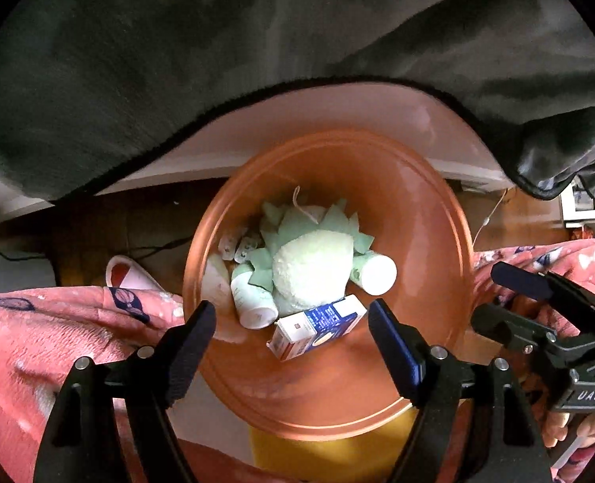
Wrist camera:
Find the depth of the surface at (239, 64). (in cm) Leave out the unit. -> 6.4
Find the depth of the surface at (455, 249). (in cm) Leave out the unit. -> 18.9
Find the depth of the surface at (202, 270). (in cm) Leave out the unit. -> 13.5
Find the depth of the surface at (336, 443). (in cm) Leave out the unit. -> 20.7
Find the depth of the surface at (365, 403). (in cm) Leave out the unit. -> 18.1
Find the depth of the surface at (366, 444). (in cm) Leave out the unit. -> 19.8
